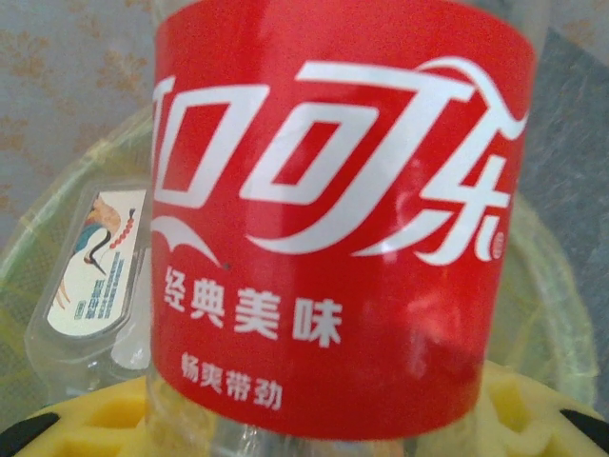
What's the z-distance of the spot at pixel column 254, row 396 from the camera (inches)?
Roughly 2.1 in.
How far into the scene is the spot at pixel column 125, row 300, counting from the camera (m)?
Roughly 0.160 m.
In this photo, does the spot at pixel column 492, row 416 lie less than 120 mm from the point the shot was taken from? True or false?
True.
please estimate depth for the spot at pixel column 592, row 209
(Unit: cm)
Roughly 44.8 cm.
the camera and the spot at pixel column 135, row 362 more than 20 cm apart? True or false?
False.
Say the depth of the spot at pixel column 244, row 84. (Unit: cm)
Roughly 5.2 cm.
